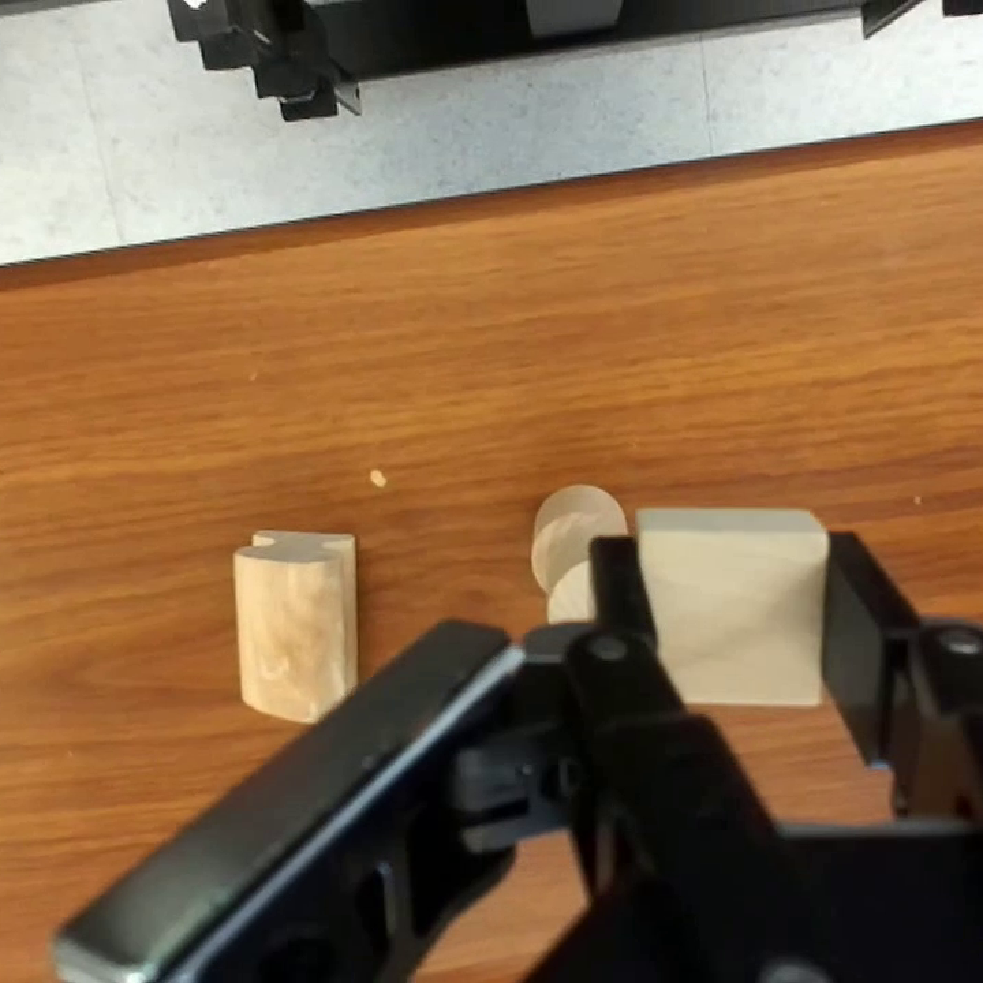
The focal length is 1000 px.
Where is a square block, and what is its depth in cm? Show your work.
Location: (729, 557)
Edges: (732, 509), (732, 703)
Apparent size = 703 - 509 = 194 px
Physical size ~ 3.4 cm
Depth = focal length * physical size / apparent size = 1000 * 3.4 / 194 = 17.5 cm
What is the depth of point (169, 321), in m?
0.299
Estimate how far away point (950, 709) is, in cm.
11.2
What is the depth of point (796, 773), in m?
0.337
